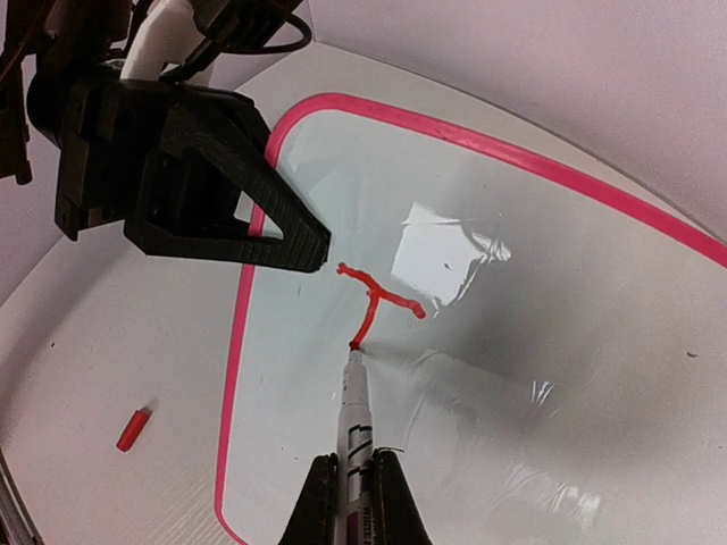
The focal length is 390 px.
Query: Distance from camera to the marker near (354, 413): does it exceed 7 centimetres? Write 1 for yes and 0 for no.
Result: 1
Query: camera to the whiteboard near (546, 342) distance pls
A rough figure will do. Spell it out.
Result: Twelve centimetres.
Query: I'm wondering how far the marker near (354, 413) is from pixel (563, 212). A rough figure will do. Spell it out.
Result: Nine centimetres.
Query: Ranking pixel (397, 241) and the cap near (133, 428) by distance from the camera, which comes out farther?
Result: The cap near (133, 428).
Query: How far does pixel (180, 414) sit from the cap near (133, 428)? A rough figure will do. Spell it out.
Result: Five centimetres.
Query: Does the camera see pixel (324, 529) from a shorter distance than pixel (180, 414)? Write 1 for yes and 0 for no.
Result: 1
